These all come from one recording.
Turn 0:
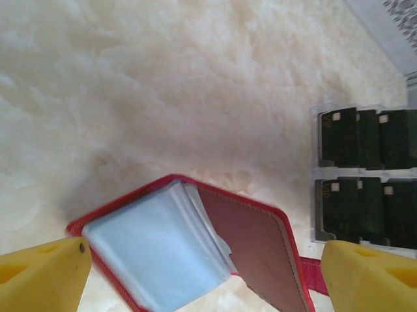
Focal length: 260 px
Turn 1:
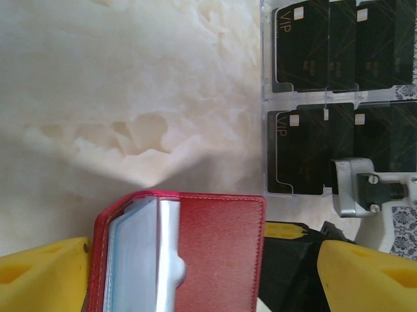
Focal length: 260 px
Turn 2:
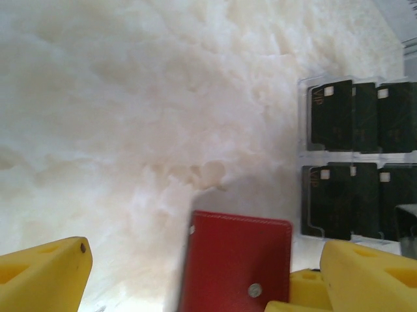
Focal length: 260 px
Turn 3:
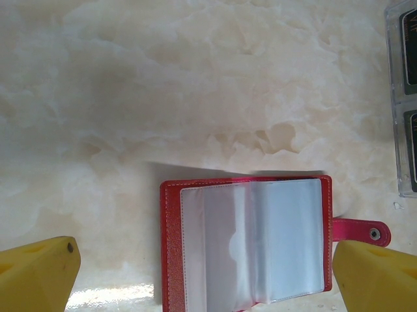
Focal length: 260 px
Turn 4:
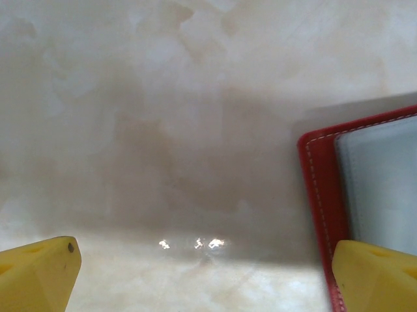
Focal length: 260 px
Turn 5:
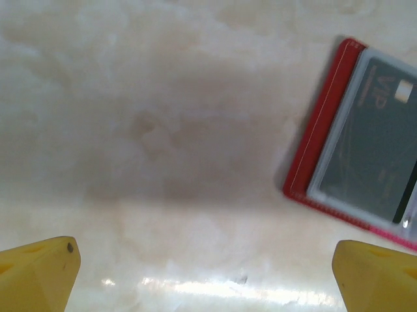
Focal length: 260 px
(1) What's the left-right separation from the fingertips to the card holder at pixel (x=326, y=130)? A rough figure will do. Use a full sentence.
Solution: I need to move sideways to line up with the card holder at pixel (x=326, y=130), and the move is 3 inches right.
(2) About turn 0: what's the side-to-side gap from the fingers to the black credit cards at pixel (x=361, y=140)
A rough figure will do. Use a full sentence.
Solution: The horizontal offset in the image from the tool tip to the black credit cards at pixel (x=361, y=140) is 9 inches right.
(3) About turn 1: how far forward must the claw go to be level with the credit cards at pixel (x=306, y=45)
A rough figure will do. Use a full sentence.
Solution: Along where the gripper points, the separation between its tips and the credit cards at pixel (x=306, y=45) is 8 inches.
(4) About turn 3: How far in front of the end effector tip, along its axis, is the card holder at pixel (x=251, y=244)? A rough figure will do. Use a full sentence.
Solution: Counting only the direction the gripper points, the card holder at pixel (x=251, y=244) is ahead of the jaw tips by 3 inches.
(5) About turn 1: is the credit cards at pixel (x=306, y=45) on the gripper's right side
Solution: Yes.
